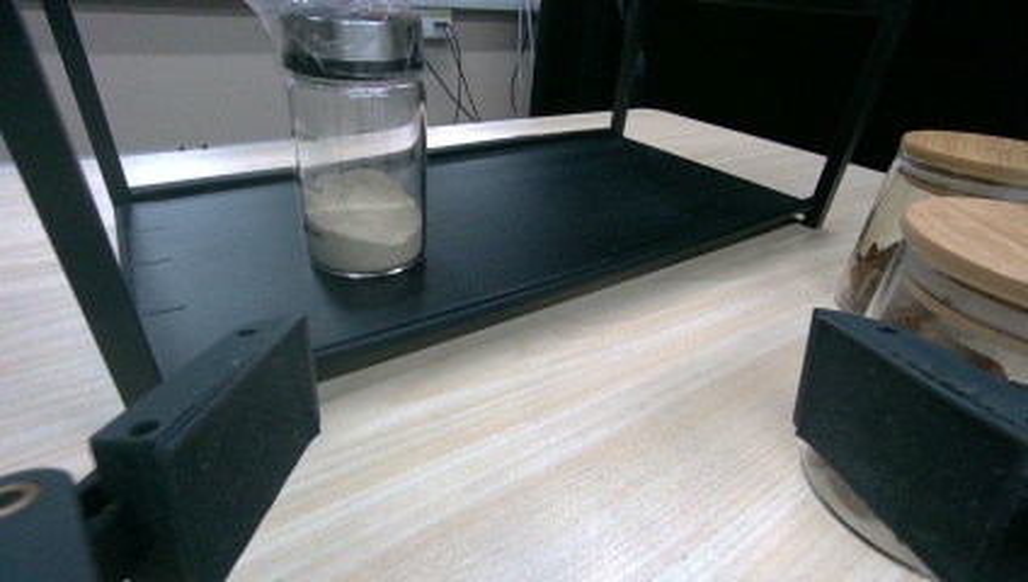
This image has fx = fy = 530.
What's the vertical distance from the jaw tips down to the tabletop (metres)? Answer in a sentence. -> To bring its tips level with the tabletop, the hand must descend 0.069 m.
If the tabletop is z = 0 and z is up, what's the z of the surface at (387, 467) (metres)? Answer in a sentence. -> Measured up from the tabletop, the surface at (387, 467) is at 0.000 m.
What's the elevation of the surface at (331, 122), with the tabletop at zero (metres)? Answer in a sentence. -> The surface at (331, 122) is 0.081 m above the tabletop.
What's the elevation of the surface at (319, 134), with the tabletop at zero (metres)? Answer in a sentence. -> Relative to the tabletop, the height of the surface at (319, 134) is 0.075 m.
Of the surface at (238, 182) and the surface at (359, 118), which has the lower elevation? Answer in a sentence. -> Of the surface at (238, 182) and the surface at (359, 118), the surface at (238, 182) is lower.
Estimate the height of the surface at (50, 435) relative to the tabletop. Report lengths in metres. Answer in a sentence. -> Relative to the tabletop, the height of the surface at (50, 435) is 0.000 m.
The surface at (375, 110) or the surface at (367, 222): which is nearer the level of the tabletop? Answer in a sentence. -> The one that's lower is the surface at (367, 222).
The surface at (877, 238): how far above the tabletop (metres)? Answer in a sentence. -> Relative to the tabletop, the height of the surface at (877, 238) is 0.040 m.
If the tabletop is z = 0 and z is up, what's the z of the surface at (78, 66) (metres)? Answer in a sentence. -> Relative to the tabletop, the height of the surface at (78, 66) is 0.085 m.
